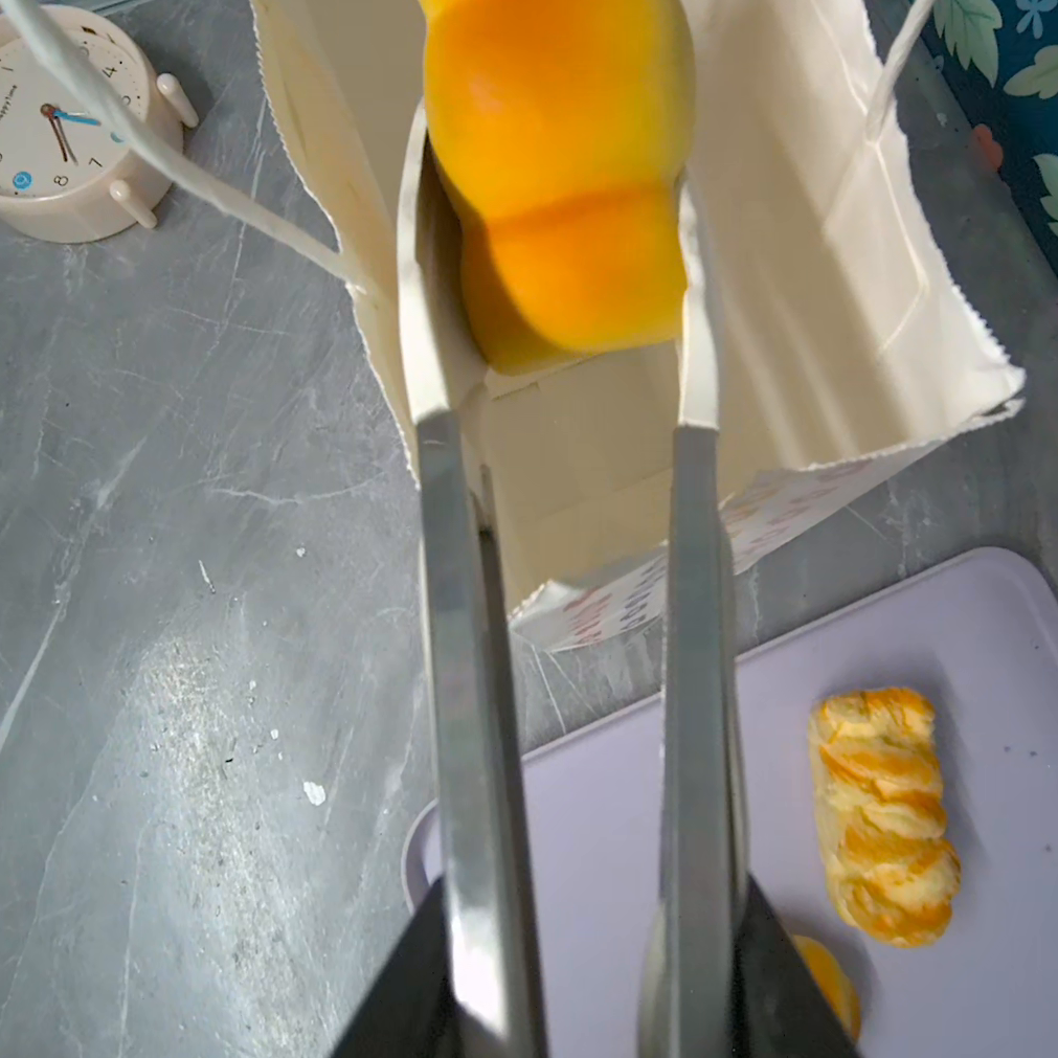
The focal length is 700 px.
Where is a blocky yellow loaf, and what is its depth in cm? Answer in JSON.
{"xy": [557, 171], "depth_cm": 10.5}
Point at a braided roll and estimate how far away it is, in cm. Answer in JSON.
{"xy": [883, 816], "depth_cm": 33.7}
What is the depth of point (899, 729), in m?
0.35
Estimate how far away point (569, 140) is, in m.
0.10
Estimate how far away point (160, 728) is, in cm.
37.2
